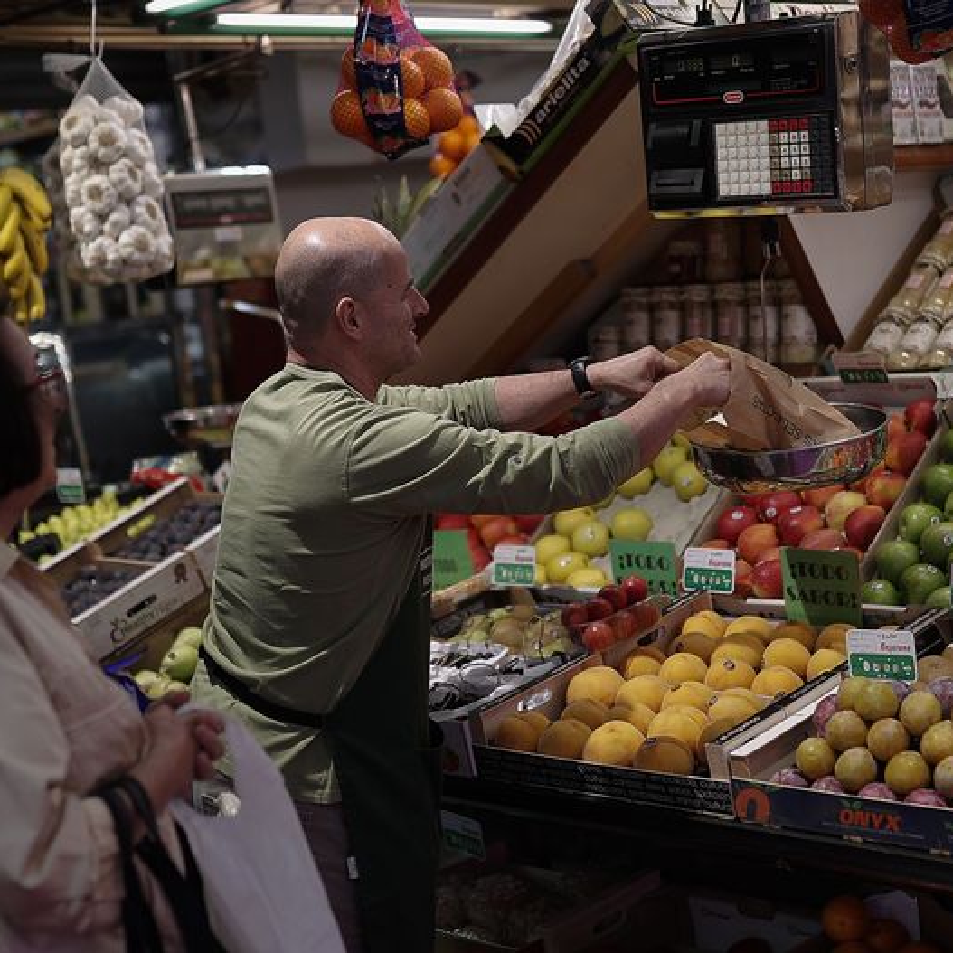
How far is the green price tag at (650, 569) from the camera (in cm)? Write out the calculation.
Edges: (610, 567), (681, 567)
Real size ≈ 16.9 cm
Size in pixels = 681 − 610 = 71 px
Focal length ≈ 1570 px
Distance from the camera = focal length × real size ÷ size in pixels = 1570 × 16.9 ÷ 71 = 373.7 cm
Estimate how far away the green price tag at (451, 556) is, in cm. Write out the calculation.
Edges: (439, 528), (439, 590)
Real size ≈ 16.9 cm
Size in pixels = 590 − 528 = 62 px
Distance from the camera = focal length × real size ÷ size in pixels = 1570 × 16.9 ÷ 62 = 428.0 cm
